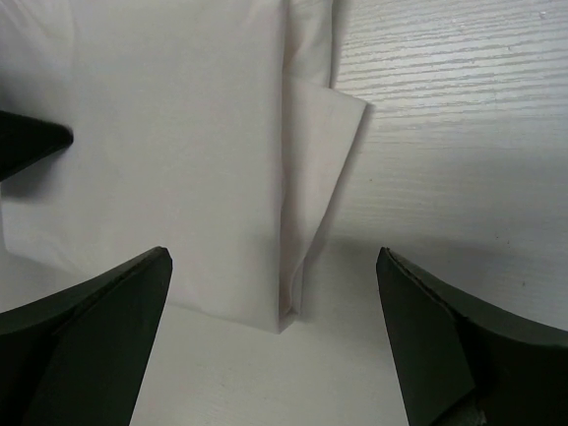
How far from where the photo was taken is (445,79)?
19.5 cm

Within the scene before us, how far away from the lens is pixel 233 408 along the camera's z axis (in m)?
0.309

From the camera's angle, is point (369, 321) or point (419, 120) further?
point (369, 321)

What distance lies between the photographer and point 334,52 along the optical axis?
218mm

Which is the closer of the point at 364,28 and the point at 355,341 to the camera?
the point at 364,28

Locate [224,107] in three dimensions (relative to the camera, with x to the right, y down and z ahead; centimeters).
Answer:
(-3.6, -6.4, 23.4)

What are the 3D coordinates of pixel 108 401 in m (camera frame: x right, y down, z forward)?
(-0.046, 0.050, 0.101)

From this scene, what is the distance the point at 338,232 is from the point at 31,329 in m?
0.185

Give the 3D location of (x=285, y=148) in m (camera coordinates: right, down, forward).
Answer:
(0.001, -0.041, 0.242)

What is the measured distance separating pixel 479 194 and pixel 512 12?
0.087 m

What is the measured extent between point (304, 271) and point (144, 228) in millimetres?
123

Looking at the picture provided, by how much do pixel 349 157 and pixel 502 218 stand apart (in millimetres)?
87

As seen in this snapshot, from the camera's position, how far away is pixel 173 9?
236 mm

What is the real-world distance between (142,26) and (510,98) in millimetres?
223

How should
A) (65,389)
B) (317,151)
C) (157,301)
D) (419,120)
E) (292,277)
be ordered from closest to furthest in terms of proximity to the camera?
(65,389) → (157,301) → (419,120) → (317,151) → (292,277)

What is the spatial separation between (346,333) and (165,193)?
15.4 centimetres

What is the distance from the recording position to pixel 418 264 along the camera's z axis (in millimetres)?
220

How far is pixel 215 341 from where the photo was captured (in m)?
0.303

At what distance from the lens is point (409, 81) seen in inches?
7.99

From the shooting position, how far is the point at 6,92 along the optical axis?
0.324m

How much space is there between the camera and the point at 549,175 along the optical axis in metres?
0.183

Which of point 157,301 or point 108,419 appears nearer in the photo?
point 108,419

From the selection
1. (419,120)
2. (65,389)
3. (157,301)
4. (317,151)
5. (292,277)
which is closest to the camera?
(65,389)
